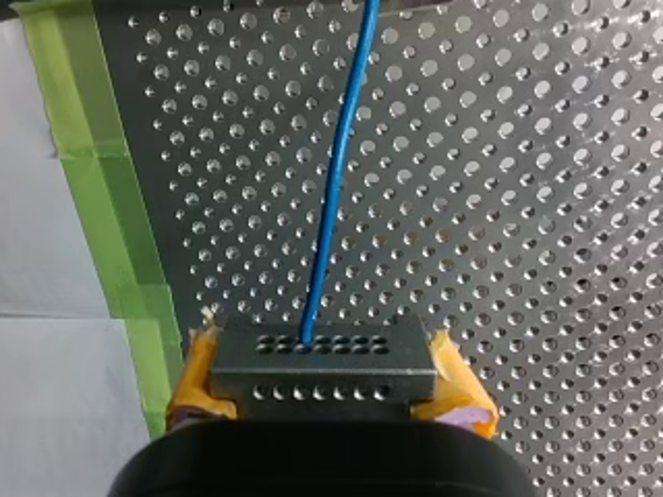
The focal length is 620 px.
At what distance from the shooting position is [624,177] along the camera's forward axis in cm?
36.1

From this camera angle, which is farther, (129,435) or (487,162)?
(129,435)

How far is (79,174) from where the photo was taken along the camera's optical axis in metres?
0.415

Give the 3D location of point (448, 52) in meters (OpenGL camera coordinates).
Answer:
(0.065, 0.109, -0.352)

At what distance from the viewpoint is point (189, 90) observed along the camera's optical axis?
383mm

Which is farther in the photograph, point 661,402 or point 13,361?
point 13,361

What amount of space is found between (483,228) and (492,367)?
9.8 centimetres

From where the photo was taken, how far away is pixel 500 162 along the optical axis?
36.9 centimetres

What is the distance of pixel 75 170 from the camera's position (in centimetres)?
41.5

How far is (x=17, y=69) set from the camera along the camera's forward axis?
1.302 ft

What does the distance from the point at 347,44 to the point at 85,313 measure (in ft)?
0.884

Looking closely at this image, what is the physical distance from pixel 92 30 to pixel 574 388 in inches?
14.97

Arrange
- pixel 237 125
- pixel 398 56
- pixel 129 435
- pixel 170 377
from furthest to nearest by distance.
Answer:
pixel 129 435
pixel 170 377
pixel 237 125
pixel 398 56

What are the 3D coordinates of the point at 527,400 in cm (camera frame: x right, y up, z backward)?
(13.2, -10.3, -42.3)

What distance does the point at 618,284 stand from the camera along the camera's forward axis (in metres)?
0.388

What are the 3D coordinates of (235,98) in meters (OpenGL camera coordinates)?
(-0.059, 0.091, -0.380)

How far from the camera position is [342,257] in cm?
40.6

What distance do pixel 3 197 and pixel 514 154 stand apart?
1.124 ft

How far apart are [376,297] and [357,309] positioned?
16 mm

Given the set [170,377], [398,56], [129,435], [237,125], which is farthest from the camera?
[129,435]

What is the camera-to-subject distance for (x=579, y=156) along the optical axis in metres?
0.363

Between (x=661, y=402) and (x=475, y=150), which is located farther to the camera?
(x=661, y=402)

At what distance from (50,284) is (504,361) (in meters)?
0.326
